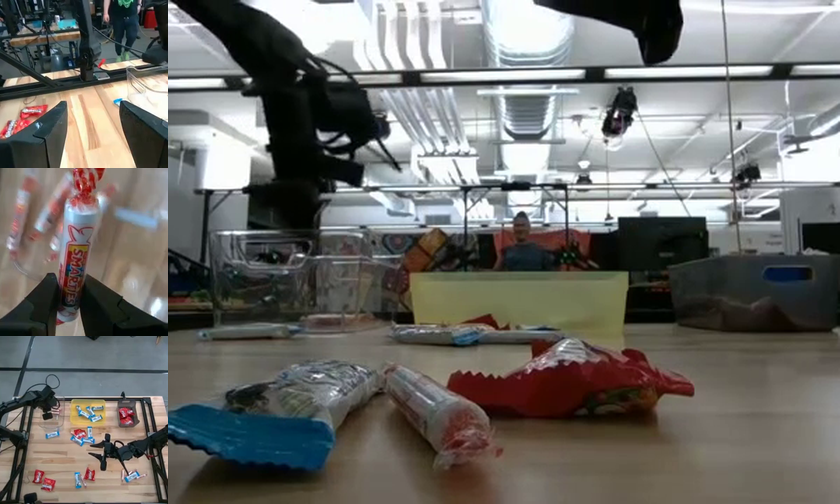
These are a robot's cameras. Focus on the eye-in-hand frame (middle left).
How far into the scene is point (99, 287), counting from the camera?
About 8.8 centimeters
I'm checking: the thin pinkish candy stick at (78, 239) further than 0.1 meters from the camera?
Nope
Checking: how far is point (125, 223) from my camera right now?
About 19.6 centimeters
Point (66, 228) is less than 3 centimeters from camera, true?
Nope
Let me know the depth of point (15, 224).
About 20.0 centimeters
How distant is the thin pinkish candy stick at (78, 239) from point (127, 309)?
About 3.0 centimeters
